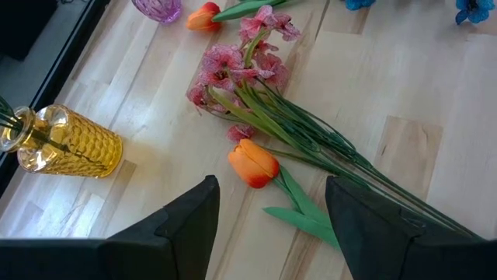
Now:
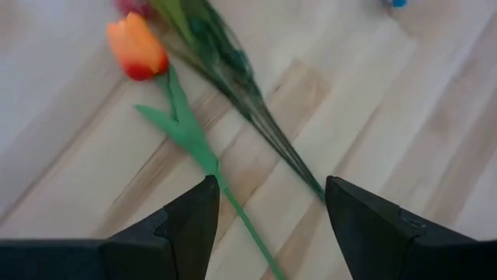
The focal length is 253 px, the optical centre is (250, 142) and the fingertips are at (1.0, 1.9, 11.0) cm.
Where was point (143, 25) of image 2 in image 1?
[252, 144]
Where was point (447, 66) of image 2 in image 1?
out of view
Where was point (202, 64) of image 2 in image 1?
[305, 155]
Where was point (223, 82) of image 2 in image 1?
[329, 164]
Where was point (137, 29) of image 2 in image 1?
[249, 150]
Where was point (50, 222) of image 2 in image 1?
out of view
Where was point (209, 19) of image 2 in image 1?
[298, 118]
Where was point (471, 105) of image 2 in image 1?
out of view
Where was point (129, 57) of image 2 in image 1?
[249, 173]
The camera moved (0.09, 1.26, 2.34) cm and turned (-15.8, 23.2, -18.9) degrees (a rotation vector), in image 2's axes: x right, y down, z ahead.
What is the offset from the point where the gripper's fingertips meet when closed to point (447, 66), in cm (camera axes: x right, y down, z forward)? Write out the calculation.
Match in image 1: out of view, so can't triangulate
Estimated depth ~ 24.2 cm
Right of the camera ~ 19.2 cm
Down from the camera ~ -7.4 cm
Offset = (right, down, depth) - fingertips = (19.2, -7.4, 24.2) - (1.0, 1.9, 11.0) = (18.2, -9.3, 13.2) cm
Is that point where the fingertips would close? no
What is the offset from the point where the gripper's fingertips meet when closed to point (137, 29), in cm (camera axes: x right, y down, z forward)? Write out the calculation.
Match in image 1: (249, 150)
Lens distortion: small
Without the rotation = (249, 150) rotated by (15.8, -23.2, 18.9) degrees = (150, 57)
Disparity in y = 57 - 29 = 28 px
Pixels from centre = 57 - 142 = -85 px
Depth = (focal length * move down - pixels from centre * move ahead) / disparity = (253 * 1.26 - (-85) * 2.34) / 28 = (318.78 - (-198.9)) / 28 = 517.68 / 28 = 18.5 cm
Right of the camera = (x - centre x) * depth / focal length = (137 - 250) * 18.5 / 253 = -8.3 cm
Down from the camera = (y - centre y) * depth / focal length = (29 - 142) * 18.5 / 253 = -8.3 cm
Offset = (right, down, depth) - fingertips = (-8.3, -8.3, 18.5) - (1.0, 1.9, 11.0) = (-9.3, -10.2, 7.5) cm
Is that point where the fingertips would close? no
